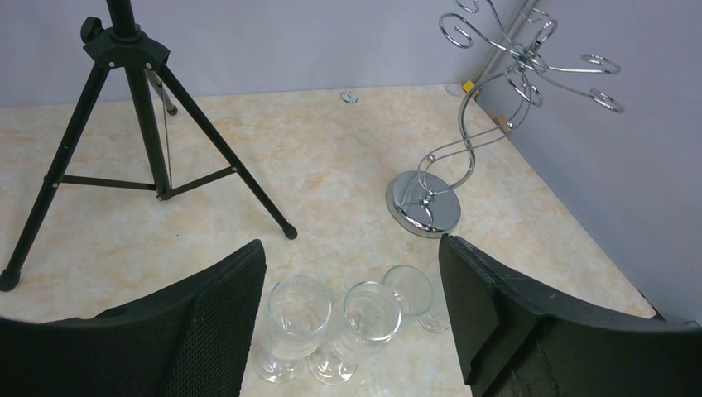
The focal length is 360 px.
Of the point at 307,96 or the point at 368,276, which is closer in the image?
the point at 368,276

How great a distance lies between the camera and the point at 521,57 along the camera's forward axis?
436 millimetres

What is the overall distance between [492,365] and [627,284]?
2.655ft

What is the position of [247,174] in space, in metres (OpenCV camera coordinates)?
(-0.142, -0.031, 0.467)

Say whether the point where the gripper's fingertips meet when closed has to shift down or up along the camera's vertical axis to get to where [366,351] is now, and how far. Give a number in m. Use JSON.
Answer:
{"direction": "down", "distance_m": 0.126}

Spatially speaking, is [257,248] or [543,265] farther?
[543,265]

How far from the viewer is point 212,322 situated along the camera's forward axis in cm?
9.3

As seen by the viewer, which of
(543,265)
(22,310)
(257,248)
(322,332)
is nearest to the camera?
(257,248)

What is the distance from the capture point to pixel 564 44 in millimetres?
808

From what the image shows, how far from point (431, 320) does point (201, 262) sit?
35.0 cm

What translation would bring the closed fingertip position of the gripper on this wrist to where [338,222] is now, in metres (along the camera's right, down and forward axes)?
(-0.030, 0.022, 0.461)

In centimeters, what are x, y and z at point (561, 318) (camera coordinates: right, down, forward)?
(3.8, 2.3, 6.6)

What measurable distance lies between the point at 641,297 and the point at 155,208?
898mm

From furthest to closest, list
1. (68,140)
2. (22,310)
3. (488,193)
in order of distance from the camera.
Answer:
(488,193) → (22,310) → (68,140)

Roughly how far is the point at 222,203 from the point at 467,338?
523 mm

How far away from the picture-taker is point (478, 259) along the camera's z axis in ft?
0.368

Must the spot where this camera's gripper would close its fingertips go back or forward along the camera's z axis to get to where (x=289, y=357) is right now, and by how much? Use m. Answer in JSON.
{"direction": "forward", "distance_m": 0.192}

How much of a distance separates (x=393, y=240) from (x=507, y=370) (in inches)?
21.08

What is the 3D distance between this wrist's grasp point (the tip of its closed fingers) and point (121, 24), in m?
0.331

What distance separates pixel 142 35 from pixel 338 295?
1.306 feet

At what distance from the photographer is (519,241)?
698 mm

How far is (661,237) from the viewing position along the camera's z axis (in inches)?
28.21

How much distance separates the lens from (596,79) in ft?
2.511

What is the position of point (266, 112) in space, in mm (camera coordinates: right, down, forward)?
(-184, -174, 723)

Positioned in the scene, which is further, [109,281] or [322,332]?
[109,281]

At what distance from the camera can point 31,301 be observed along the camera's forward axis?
0.420 metres

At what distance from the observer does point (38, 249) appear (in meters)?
0.456
